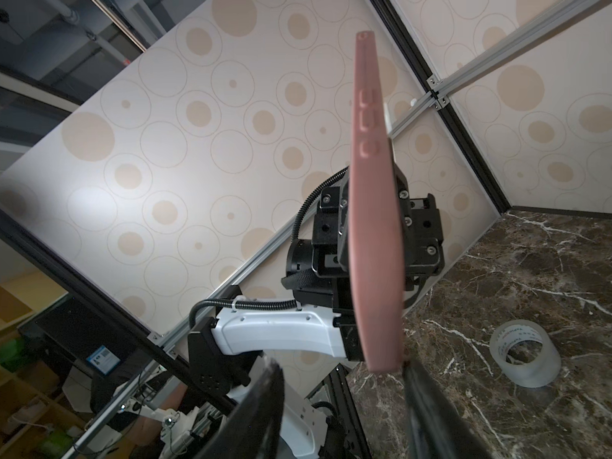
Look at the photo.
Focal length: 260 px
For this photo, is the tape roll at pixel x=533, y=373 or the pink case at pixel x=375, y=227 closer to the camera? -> pink case
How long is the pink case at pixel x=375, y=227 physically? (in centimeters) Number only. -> 14.4
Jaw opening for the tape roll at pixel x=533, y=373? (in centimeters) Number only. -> 9.3
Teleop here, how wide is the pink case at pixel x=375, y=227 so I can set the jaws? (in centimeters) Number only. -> 1.1
